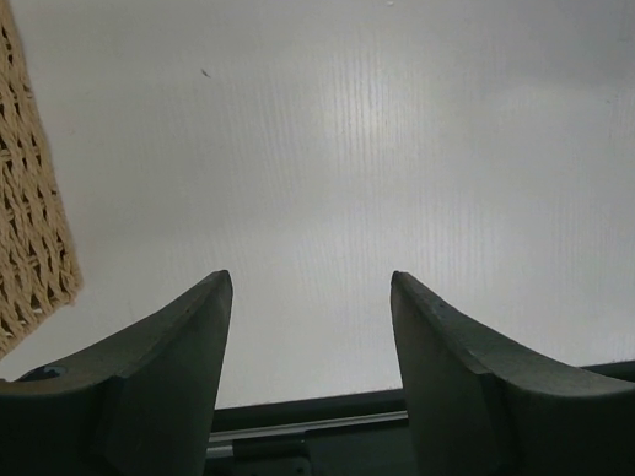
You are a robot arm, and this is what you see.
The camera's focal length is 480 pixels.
Input: Does the spot at [74, 377] lie farther from the camera than the spot at [569, 53]? (Y/N)
Output: N.
Input: In this image, is the spot at [128, 31] over 5.1 in away from the camera? (Y/N)
Output: Y.
Input: Find the distance between the spot at [33, 163] and the camera. Tell me briefly.
Output: Its depth is about 12.5 in.
Input: How much distance lies between the spot at [33, 163] and the spot at [296, 382], point to point? Tell me briefly.
Output: roughly 10.2 in
Input: please estimate depth for the spot at [416, 268]
Tell me briefly.
Output: About 15.0 in from the camera.
Input: Give me the depth of the spot at [615, 295]. Tell me briefly.
Output: It's about 15.7 in away.
